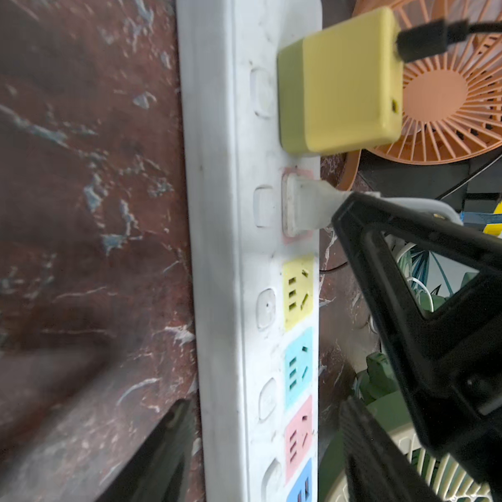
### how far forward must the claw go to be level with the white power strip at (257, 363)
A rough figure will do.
0.03 meters.

